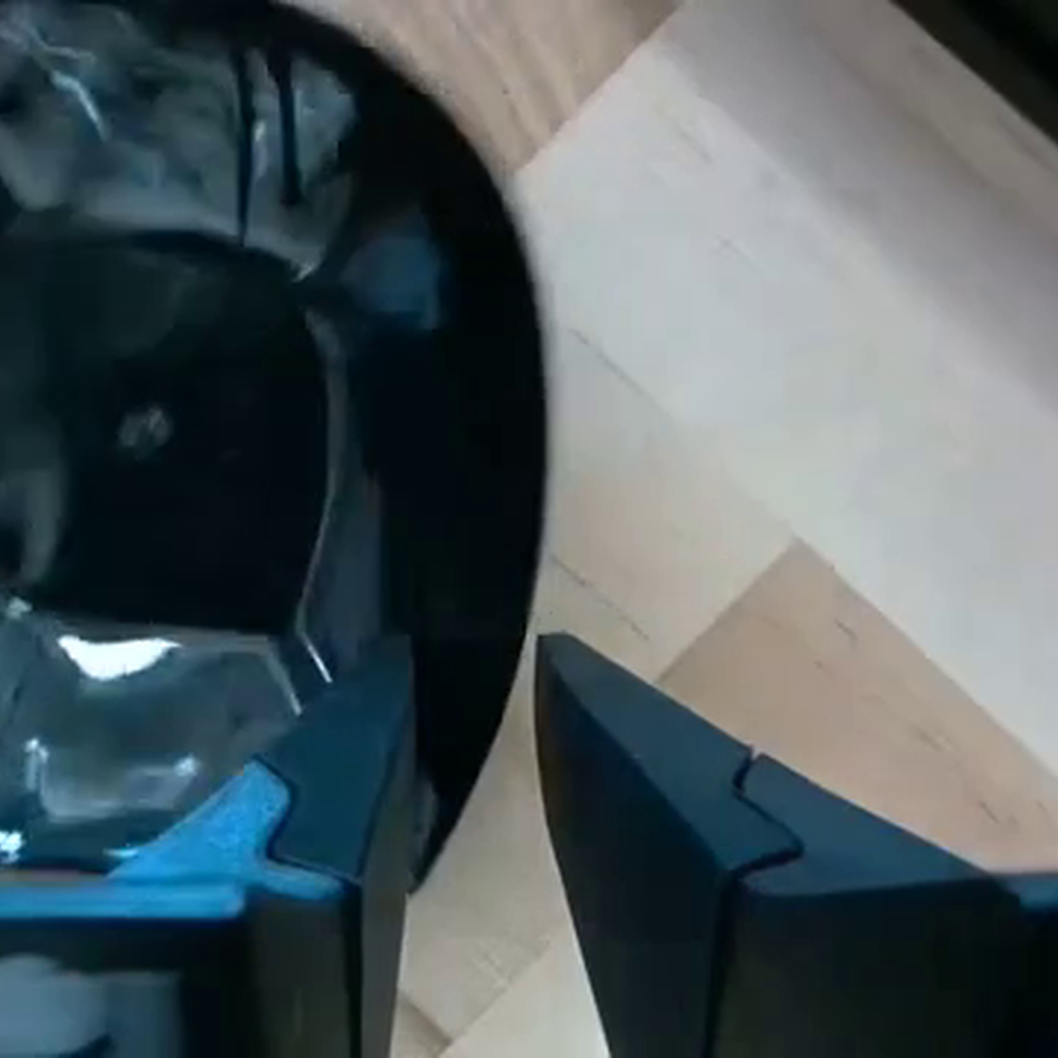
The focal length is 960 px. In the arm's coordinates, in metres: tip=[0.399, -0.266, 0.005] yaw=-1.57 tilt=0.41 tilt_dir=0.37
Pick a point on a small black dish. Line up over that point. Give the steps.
Small black dish: at (57, 442)
Spot straight below the gripper: (499, 679)
Offset right in the picture ~ -0.054 m
Offset up in the picture ~ 0.028 m
Picture right, in the arm's axes = (cos(yaw), sin(yaw)) = (cos(-1.57), sin(-1.57)) = (0.001, -1.000)
Picture up, in the arm's axes = (-sin(yaw), cos(yaw)) = (1.000, 0.001)
Move = offset right * picture right + offset up * picture up = -0.054 * (0.001, -1.000) + 0.028 * (1.000, 0.001) = (0.028, 0.054) m
Target = tip + move = (0.399, -0.266) + (0.028, 0.054) = (0.427, -0.212) m
Distance to move = sqrt(0.028**2 + 0.054**2) = 0.061 m
Lined up to begin with (within 0.02 m)? 0.061 >= 0.02, so no
